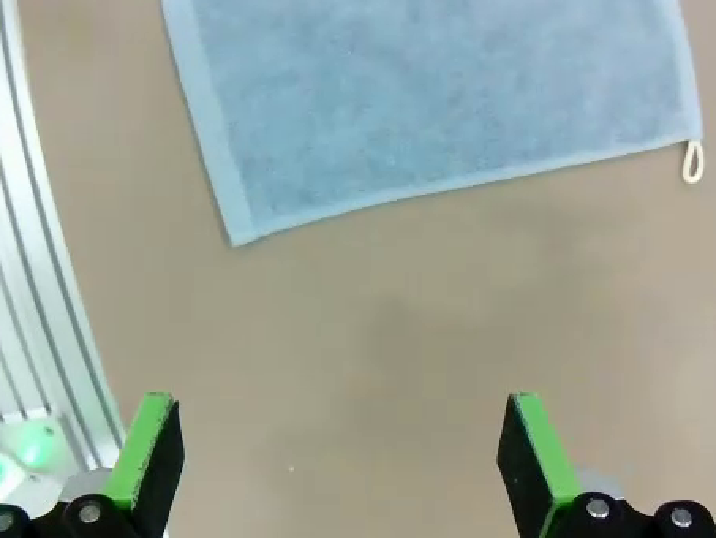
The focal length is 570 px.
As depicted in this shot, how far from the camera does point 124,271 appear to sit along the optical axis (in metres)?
0.334

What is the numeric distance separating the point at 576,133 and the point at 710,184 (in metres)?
0.128

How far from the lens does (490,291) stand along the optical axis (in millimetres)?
366

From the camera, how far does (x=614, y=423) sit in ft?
1.312

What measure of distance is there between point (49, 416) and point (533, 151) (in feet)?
1.569

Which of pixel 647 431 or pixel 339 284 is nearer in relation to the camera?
pixel 339 284

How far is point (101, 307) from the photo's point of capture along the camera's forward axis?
13.21 inches

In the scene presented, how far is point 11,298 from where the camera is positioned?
1.509ft

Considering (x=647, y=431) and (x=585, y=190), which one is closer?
(x=585, y=190)

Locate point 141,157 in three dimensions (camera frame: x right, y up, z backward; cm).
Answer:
(-12.9, 6.7, -32.3)

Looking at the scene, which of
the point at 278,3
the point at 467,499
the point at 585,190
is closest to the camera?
the point at 278,3

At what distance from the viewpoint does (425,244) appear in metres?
0.354

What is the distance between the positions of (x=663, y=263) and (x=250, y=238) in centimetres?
29.1

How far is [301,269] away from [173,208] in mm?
86

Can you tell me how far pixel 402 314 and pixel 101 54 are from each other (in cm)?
24.8

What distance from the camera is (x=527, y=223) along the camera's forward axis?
14.19 inches

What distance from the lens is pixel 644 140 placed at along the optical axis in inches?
14.17

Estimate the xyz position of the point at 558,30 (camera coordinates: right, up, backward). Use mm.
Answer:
(133, 154, -339)

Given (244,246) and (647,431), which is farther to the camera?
(647,431)

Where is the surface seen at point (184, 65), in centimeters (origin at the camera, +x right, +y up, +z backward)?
(-10.2, 12.1, -31.5)

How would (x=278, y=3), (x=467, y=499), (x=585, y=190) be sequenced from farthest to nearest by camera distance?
(x=467, y=499), (x=585, y=190), (x=278, y=3)

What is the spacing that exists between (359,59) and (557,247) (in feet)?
0.576

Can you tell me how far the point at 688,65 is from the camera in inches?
13.94
